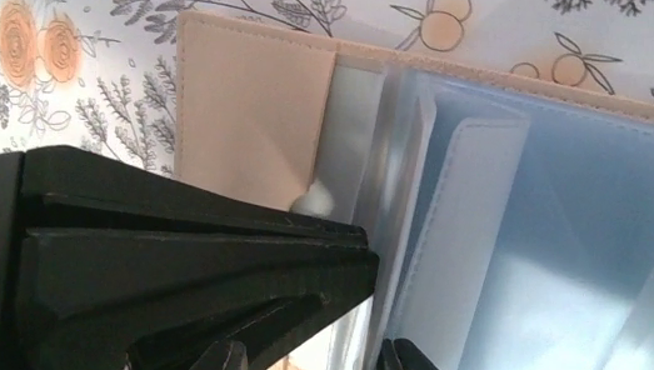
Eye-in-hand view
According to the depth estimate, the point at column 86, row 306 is 8.5 cm from the camera.
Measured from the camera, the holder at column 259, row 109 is 16.1 cm away.
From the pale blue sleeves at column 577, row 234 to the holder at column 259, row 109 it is 9.3 cm.
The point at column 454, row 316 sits 12.7 cm from the camera.
